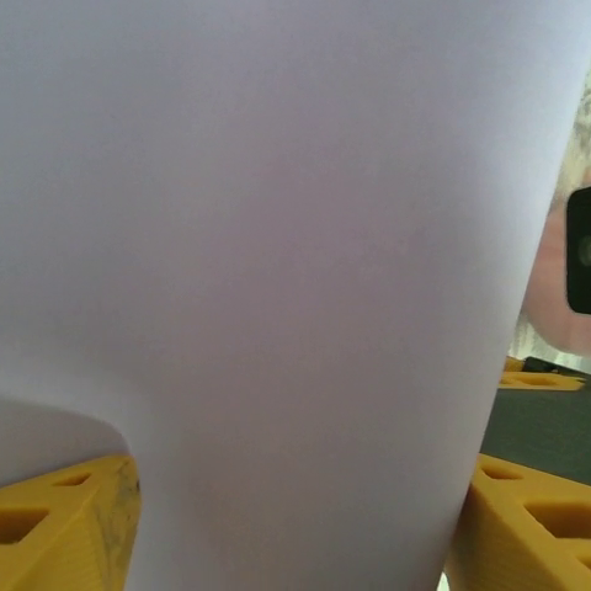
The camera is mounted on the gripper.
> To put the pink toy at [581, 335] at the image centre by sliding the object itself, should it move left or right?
Left.
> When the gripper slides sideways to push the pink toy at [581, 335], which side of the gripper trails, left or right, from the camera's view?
Left.
